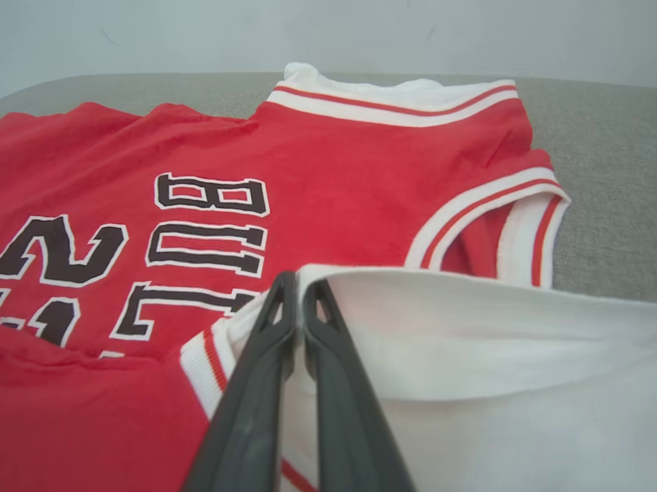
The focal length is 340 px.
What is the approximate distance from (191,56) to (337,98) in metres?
0.389

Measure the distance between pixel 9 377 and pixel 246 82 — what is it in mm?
250

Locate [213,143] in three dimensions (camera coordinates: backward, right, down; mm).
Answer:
(-176, -62, -55)

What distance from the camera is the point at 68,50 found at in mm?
513

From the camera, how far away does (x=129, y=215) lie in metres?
0.146

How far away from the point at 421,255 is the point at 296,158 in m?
0.077

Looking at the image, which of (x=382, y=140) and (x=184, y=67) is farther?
(x=184, y=67)

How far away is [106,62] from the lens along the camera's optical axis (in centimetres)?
50.7

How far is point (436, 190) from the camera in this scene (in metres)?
0.139

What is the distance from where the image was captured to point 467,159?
14.7 centimetres

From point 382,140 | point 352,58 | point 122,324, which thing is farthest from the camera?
point 352,58

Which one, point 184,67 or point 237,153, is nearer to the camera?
point 237,153

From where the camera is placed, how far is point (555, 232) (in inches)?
5.15

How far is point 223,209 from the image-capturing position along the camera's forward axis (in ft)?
0.469

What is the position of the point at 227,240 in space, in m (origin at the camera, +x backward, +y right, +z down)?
(-0.134, -0.041, -0.002)

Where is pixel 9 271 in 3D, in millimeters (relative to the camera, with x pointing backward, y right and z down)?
(-134, -138, 11)

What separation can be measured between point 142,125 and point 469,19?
13.89 inches

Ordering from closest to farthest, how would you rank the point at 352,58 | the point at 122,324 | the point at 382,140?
1. the point at 122,324
2. the point at 382,140
3. the point at 352,58

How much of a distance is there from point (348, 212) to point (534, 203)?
0.075 metres

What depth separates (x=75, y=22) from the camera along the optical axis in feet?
1.565

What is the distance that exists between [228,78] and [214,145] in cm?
14.4

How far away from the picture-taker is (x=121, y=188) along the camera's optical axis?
159 millimetres

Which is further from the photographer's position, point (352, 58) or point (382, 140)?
point (352, 58)
